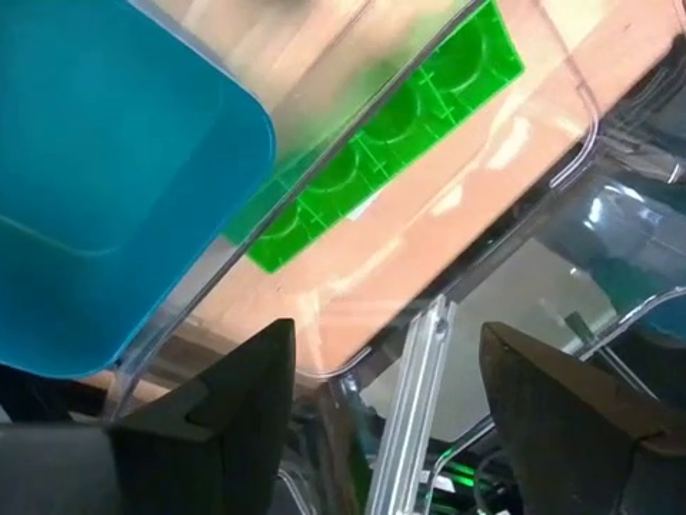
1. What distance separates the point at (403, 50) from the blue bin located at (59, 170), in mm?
154
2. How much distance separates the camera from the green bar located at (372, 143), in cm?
18.5
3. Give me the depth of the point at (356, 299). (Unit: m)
0.277
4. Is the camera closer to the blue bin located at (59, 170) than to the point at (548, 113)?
Yes.
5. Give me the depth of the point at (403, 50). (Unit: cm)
19.8
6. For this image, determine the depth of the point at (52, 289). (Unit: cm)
19.1
